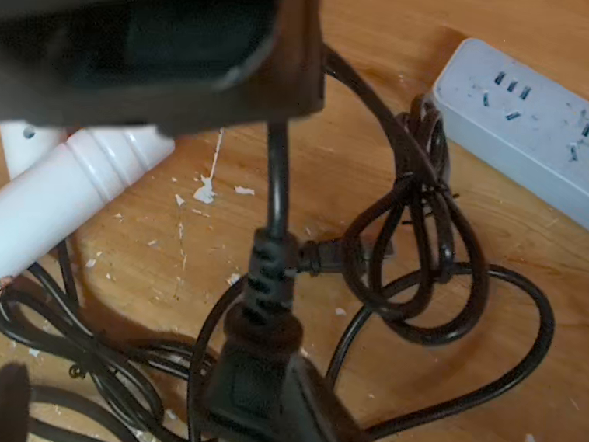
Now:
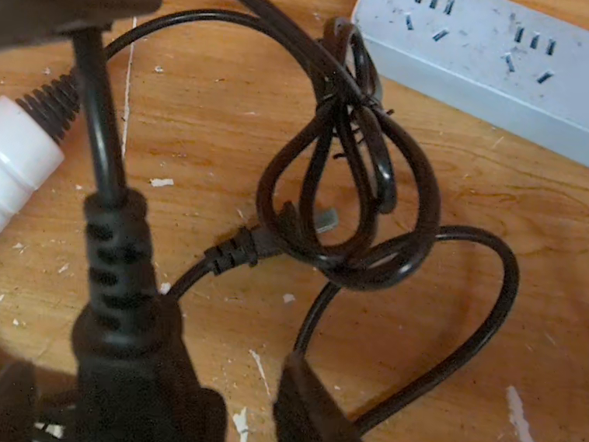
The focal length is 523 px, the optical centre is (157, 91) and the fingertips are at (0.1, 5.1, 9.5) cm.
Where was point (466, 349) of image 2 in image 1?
[489, 389]
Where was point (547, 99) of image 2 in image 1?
out of view
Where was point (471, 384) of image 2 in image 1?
[493, 424]
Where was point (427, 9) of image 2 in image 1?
[505, 91]
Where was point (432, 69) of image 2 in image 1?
[500, 144]
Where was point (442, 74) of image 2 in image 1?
[509, 150]
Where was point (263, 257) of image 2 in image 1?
[324, 271]
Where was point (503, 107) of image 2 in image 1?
[561, 190]
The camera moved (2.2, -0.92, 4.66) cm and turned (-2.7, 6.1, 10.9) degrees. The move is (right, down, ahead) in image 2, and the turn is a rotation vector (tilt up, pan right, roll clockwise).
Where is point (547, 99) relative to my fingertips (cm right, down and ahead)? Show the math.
In image 1: out of view, so can't triangulate
Depth ≈ 21.4 cm
Right of the camera = (x - centre x) × depth / focal length = (547 - 157) × 21.4 / 523 = 16.0 cm
Down from the camera = (y - centre y) × depth / focal length = (99 - 91) × 21.4 / 523 = 0.3 cm
Offset = (right, down, depth) - fingertips = (16.0, 0.3, 21.4) - (0.1, 5.1, 9.5) = (15.9, -4.8, 11.9) cm
Would the fingertips close on that exact spot? no
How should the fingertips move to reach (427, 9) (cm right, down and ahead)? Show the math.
In image 1: (505, 91)
Lens distortion: small
With the camera's turn undone = (505, 91) rotated by (2.7, -6.1, -10.9) degrees = (423, 10)
Shift in x = 423 - 427 = -4 px, too small to triangulate
Depth ≈ 23.4 cm
Right of the camera ≈ 12.1 cm
Down from the camera ≈ -3.4 cm
Offset = (right, down, depth) - fingertips = (12.1, -3.4, 23.4) - (0.1, 5.1, 9.5) = (12.0, -8.5, 13.9) cm
Would the fingertips close on that exact spot? no
